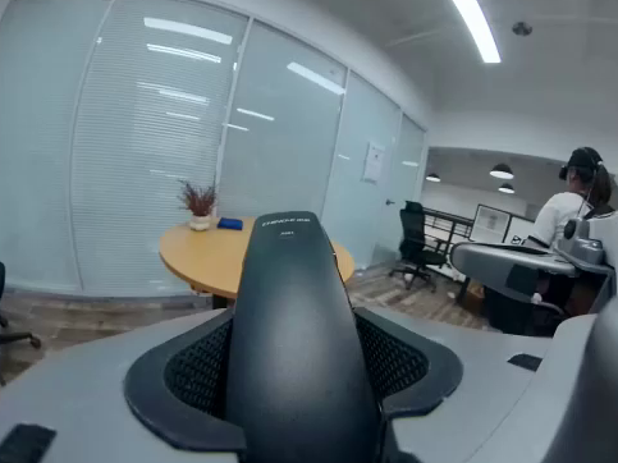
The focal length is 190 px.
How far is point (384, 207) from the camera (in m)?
2.517
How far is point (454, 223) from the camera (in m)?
2.565
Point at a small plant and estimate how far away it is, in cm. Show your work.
Position in the image: (198, 201)
Edge pixels: (180, 196), (215, 202)
Span in pixels = sqrt((215 - 180)^2 + (202 - 196)^2) = 36 px
Real span ≈ 17.8 cm
Distance from the camera = focal length * real span / span in pixels = 190 * 17.8 / 36 = 93.9 cm
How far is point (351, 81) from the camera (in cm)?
172.1
